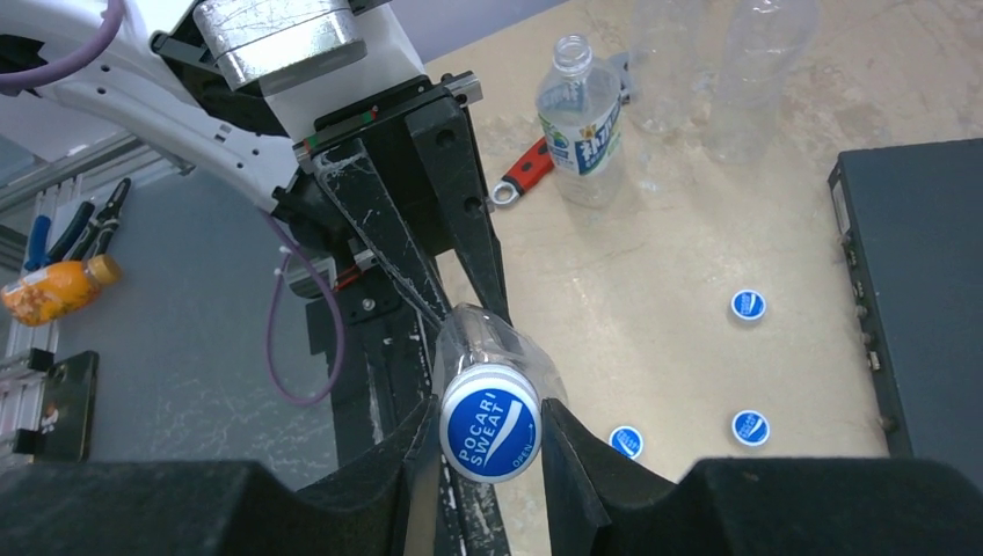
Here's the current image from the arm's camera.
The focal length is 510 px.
With the camera at the origin and axes x forward, y left, z up, what are the coordinates of the bottle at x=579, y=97 in millimeters?

(414, -65, 154)

